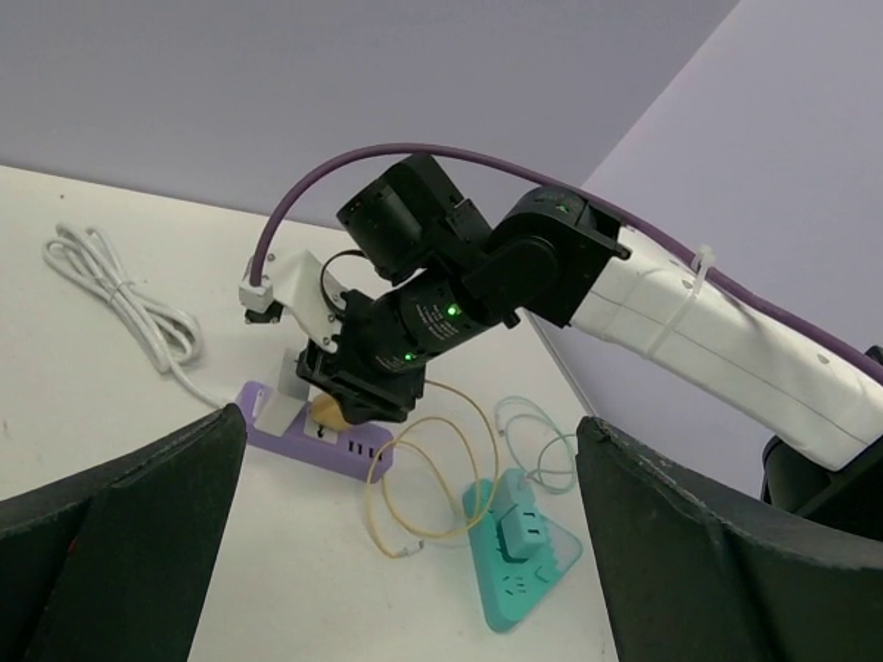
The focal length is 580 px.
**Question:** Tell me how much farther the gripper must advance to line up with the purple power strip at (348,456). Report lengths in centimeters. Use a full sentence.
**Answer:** The purple power strip at (348,456) lies ahead of the gripper tips, along the gripper axis, by 19.3 centimeters.

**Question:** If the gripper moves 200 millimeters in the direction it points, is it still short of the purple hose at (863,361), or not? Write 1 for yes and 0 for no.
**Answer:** 0

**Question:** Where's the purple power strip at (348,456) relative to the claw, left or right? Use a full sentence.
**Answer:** To grasp the purple power strip at (348,456), the jaws have to slide left.

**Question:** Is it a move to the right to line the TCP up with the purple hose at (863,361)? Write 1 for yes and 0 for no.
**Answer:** 1

